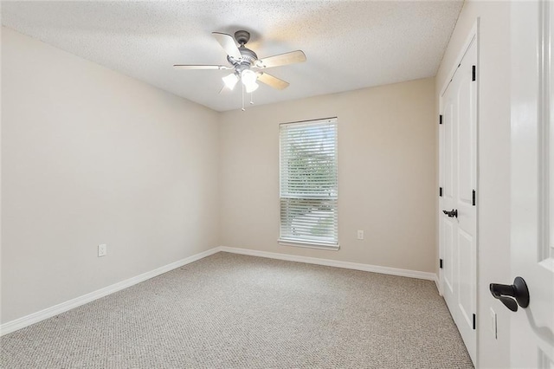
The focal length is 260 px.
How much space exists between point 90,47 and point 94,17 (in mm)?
529

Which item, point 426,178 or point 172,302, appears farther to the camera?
point 426,178

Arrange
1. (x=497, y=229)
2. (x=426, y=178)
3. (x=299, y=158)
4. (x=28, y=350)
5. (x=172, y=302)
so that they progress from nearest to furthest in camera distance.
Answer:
1. (x=497, y=229)
2. (x=28, y=350)
3. (x=172, y=302)
4. (x=426, y=178)
5. (x=299, y=158)

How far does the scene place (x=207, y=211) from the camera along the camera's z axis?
433cm

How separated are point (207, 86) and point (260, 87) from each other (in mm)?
709

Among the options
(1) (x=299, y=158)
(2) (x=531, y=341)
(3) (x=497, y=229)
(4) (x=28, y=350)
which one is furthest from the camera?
(1) (x=299, y=158)

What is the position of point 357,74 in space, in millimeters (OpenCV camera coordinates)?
(956, -1308, 3090)

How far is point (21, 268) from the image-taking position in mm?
2197

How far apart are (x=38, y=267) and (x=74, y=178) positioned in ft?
2.77

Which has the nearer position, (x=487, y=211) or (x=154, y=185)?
(x=487, y=211)

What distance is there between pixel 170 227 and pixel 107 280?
98 centimetres

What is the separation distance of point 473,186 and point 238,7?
203cm

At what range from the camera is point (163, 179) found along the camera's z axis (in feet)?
11.6

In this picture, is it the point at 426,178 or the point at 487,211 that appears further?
the point at 426,178

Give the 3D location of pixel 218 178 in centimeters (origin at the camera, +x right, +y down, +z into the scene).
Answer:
(-104, -10, 459)

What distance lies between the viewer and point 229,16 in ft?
6.55

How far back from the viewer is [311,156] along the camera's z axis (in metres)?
3.92

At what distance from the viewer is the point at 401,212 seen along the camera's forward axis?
3354 millimetres

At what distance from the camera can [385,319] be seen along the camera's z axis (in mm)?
2273

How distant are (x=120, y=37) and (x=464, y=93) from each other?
2.82 m

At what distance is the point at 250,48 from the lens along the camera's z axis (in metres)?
2.52

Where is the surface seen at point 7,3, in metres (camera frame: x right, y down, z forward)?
(-1.94, -1.31, 1.87)

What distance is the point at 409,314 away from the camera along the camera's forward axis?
7.66 feet
